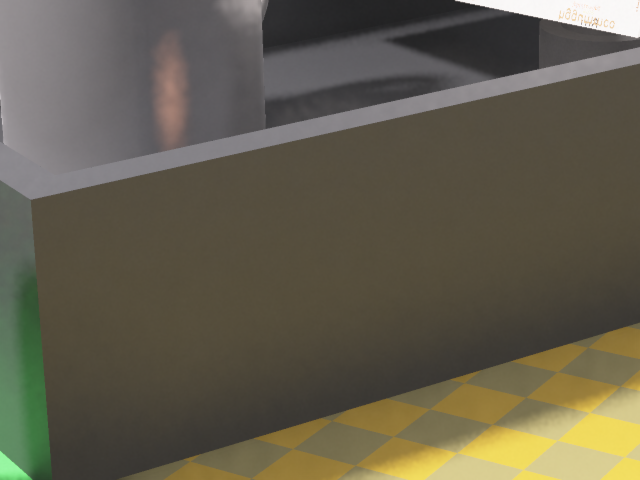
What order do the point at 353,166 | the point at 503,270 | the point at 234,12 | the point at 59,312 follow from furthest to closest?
1. the point at 234,12
2. the point at 503,270
3. the point at 353,166
4. the point at 59,312

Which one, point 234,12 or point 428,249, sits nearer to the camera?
point 428,249

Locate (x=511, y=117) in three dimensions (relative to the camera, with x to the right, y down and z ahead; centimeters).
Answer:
(4.9, -3.1, 55.6)

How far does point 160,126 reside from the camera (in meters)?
0.689

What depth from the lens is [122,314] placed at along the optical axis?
510mm

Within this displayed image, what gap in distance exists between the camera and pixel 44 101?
692 millimetres

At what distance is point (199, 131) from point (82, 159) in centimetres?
3.8

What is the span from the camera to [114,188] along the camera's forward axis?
49.8cm

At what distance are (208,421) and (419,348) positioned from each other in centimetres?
6.3

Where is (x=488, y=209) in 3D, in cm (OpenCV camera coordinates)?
(4.3, -0.8, 56.1)

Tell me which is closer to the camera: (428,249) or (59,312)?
(59,312)

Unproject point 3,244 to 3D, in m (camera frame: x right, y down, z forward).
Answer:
(-0.074, 0.001, 0.507)

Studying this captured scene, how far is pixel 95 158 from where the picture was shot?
69.2cm

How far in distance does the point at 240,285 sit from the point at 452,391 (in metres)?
0.072

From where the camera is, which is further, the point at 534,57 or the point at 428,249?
the point at 534,57

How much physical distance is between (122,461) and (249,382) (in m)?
0.038

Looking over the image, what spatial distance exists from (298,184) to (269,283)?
0.025m

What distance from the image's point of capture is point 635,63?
57.4 centimetres

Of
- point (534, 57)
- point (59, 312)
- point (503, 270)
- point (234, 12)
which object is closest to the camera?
point (59, 312)

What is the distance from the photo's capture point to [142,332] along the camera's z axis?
51.4 cm

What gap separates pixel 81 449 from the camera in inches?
20.26

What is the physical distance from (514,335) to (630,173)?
0.054m

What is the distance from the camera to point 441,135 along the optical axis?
54.5 centimetres
